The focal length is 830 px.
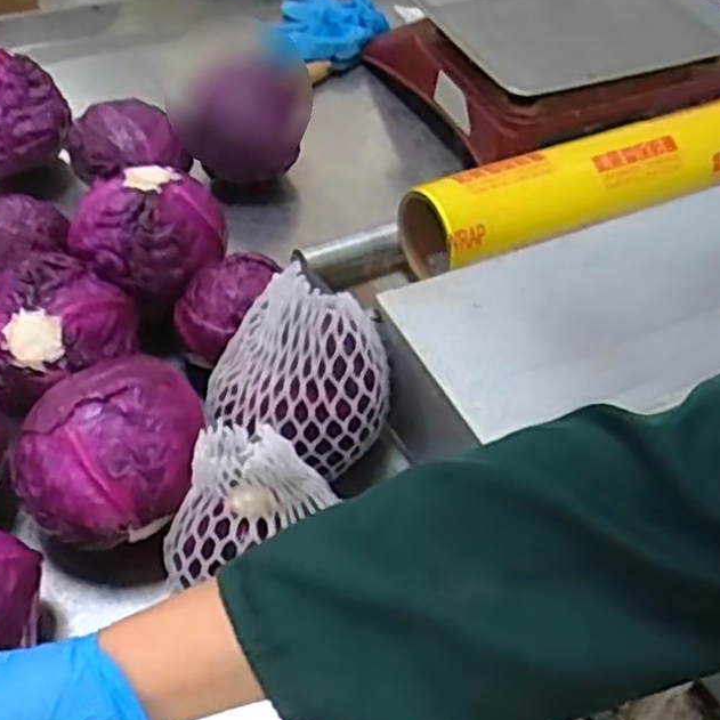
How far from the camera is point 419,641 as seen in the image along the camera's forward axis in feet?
1.069

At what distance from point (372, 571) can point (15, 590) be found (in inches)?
9.52

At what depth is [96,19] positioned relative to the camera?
1048mm

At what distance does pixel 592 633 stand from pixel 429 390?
285 millimetres

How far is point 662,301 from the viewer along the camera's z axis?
64.6cm

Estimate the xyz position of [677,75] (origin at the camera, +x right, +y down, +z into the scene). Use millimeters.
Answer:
(352, -315, 964)

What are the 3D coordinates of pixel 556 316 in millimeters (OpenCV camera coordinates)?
(144, -31, 624)

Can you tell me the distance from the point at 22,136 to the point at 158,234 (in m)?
0.235

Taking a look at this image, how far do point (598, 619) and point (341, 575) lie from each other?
102 millimetres

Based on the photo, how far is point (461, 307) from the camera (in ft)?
2.042

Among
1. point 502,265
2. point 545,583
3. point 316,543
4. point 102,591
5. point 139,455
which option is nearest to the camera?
point 545,583

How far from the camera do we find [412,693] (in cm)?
32.6

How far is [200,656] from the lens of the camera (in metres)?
0.355

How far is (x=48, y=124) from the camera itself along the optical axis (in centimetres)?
79.6

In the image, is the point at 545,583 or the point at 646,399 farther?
the point at 646,399

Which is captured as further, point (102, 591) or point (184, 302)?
point (184, 302)

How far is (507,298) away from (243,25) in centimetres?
65.5

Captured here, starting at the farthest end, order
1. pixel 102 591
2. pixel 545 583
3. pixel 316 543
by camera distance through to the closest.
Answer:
pixel 102 591, pixel 316 543, pixel 545 583

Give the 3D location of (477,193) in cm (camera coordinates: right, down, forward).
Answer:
(9.9, -14.2, 72.3)

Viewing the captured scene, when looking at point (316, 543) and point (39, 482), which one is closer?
point (316, 543)

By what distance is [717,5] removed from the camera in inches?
41.95

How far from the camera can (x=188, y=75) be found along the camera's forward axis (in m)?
1.071

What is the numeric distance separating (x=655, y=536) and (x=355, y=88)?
0.863 meters
